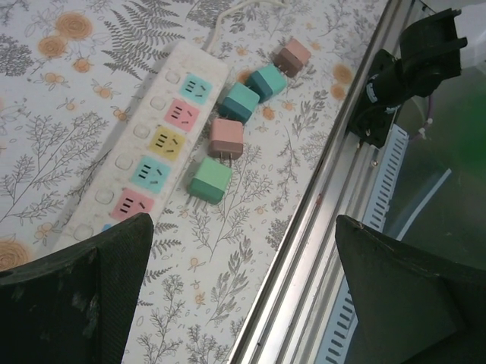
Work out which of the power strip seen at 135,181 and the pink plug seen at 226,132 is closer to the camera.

In the comparison between the power strip seen at 135,181 and the pink plug seen at 226,132, the closer to the camera is the power strip.

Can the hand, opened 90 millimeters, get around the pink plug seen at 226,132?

yes

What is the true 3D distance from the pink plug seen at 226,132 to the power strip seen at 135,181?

The direct distance between the pink plug seen at 226,132 and the power strip seen at 135,181 works out to 13 centimeters.

